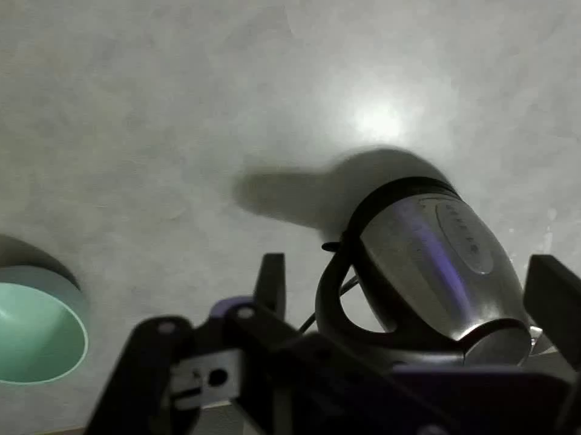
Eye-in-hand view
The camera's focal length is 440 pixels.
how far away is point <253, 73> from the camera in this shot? Around 0.461 metres.
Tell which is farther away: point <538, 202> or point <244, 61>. Point <538, 202>.
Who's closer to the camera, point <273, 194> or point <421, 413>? Point <421, 413>.
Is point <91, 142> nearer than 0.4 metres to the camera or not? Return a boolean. False
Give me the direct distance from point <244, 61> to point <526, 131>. Around 0.338 metres.
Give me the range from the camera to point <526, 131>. Around 0.514 metres.
